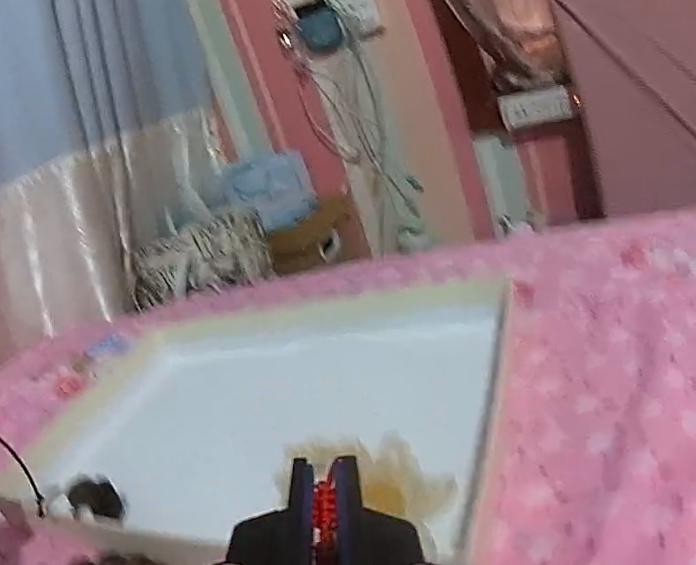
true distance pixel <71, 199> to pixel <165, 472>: 571 millimetres
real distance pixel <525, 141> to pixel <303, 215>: 489 millimetres
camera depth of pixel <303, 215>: 1103 millimetres
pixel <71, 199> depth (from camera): 748 millimetres
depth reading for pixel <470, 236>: 1198 millimetres
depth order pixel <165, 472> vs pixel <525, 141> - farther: Pixel <525, 141>
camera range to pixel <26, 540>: 293 millimetres
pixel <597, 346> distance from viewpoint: 311 millimetres
